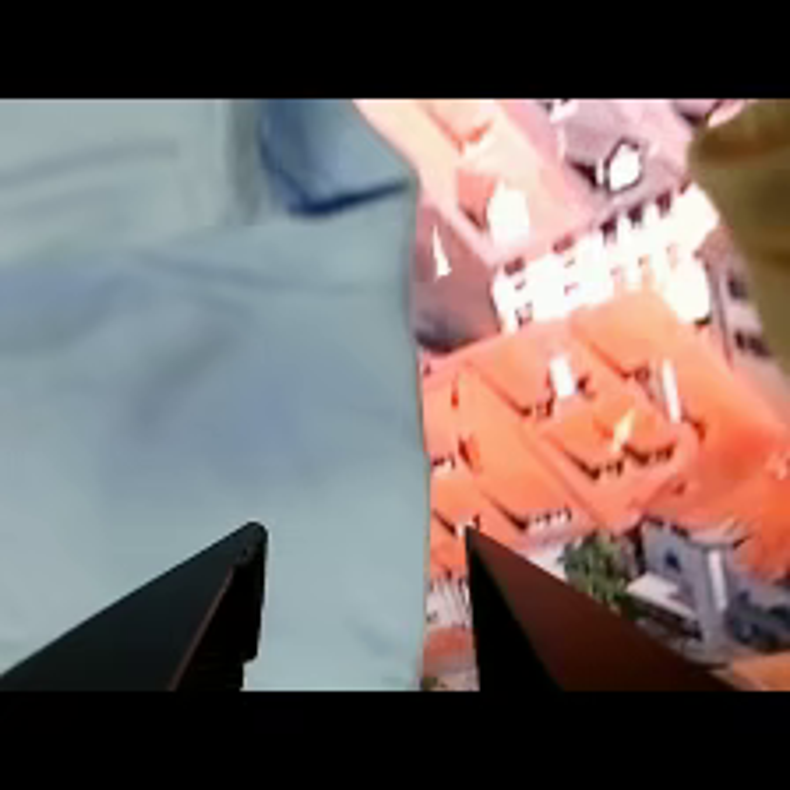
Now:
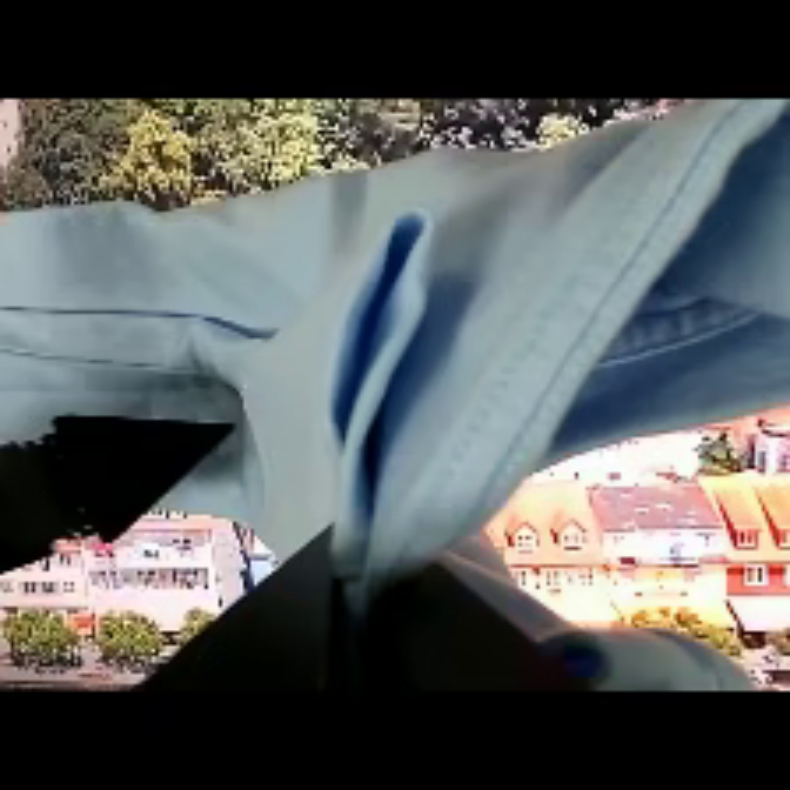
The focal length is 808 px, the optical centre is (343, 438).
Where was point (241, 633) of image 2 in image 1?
on the gripper
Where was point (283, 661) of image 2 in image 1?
on the gripper
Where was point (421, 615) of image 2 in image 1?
on the gripper
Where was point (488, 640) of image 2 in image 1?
on the gripper
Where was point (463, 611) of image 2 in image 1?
on the gripper
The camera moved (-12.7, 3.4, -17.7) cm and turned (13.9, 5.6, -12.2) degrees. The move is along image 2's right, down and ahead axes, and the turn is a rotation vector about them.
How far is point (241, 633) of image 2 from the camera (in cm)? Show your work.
Same point in image 1: it moves with the camera, so can't triangulate
Depth by eye ~ 13.8 cm
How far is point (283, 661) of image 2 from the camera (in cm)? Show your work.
Same point in image 1: it moves with the camera, so can't triangulate
Depth by eye ~ 13.1 cm
